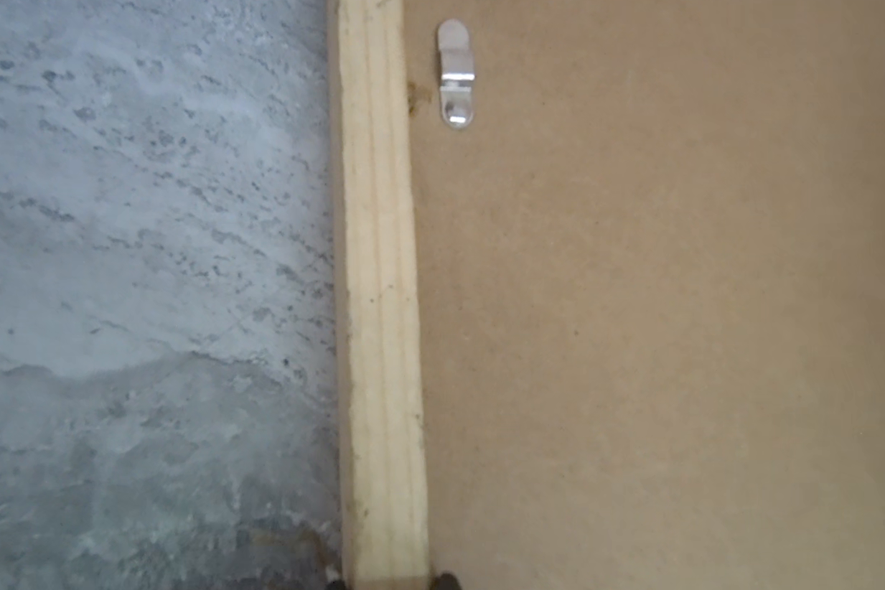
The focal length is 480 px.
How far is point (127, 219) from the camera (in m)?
0.10
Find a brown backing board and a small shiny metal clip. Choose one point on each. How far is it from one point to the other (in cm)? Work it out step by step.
Brown backing board: at (756, 204), depth ~ 12.6 cm
Small shiny metal clip: at (455, 42), depth ~ 11.3 cm
Difference in the image plane ~ 8.7 cm
Depth difference = 12.6 - 11.3 = 1.3 cm
Straight-line distance = sqrt(difference in the image plane**2 + depth difference**2) = sqrt(8.7**2 + 1.3**2) = 8.8 cm
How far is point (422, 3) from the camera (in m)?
0.11
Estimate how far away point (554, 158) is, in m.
0.12
